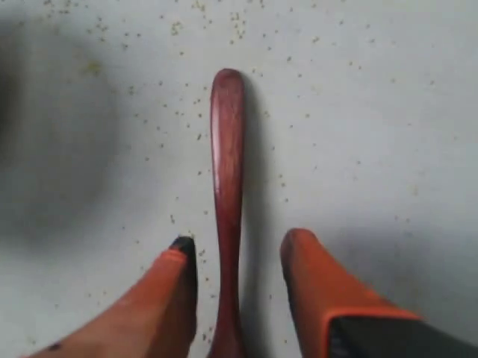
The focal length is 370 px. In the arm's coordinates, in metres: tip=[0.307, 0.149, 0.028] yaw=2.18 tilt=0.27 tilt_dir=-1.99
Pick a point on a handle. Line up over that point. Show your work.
Handle: at (226, 186)
Going straight down, the gripper lands at: (253, 228)
Error right in the picture ≈ -0.011 m
Error up in the picture ≈ 0.020 m
Picture right, in the arm's axes = (cos(yaw), sin(yaw)) = (cos(2.18), sin(2.18)) = (-0.572, 0.820)
Picture up, in the arm's axes = (-sin(yaw), cos(yaw)) = (-0.820, -0.572)
Move = error right × picture right + error up × picture up = -0.011 × (-0.572, 0.820) + 0.020 × (-0.820, -0.572) = (-0.010, -0.020) m
New position = tip + move = (0.307, 0.149) + (-0.010, -0.020) = (0.297, 0.129) m
Length of the move = √((-0.010)² + (-0.020)²) = 0.022 m
Lined up to begin with (within 0.02 m)? 0.022 ≥ 0.02, so no
